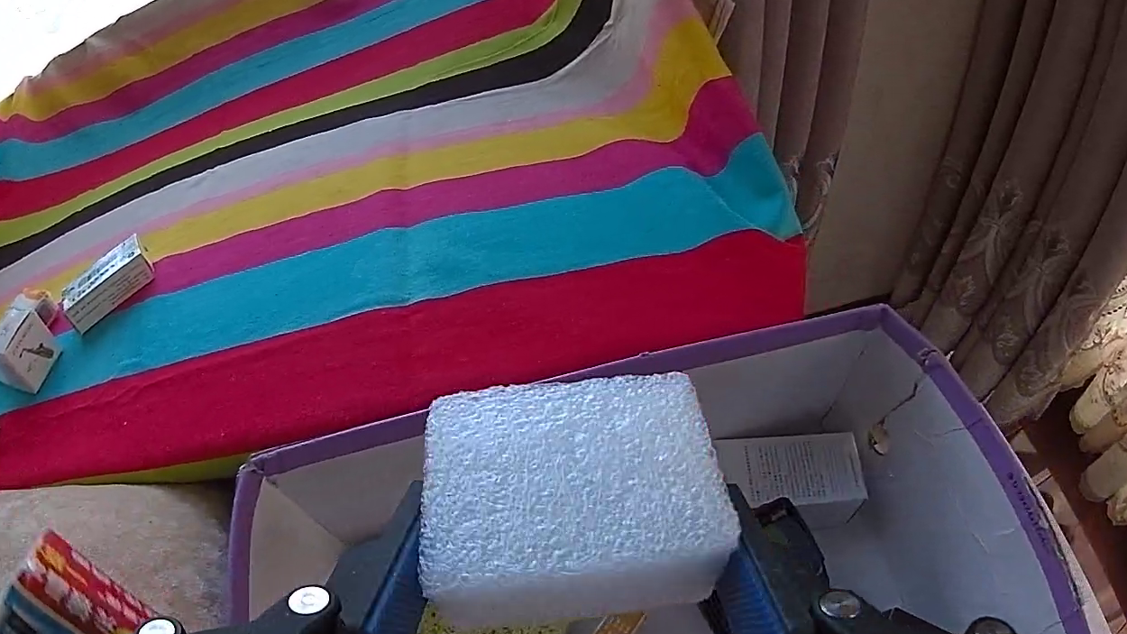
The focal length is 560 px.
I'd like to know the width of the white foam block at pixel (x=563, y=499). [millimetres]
Roughly 57 mm
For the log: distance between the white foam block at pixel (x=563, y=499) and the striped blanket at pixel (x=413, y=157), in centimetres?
Roughly 31.3 cm
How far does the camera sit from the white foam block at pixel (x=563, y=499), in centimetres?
Roughly 9.9 cm
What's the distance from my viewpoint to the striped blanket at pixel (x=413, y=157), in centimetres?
Roughly 34.9 cm
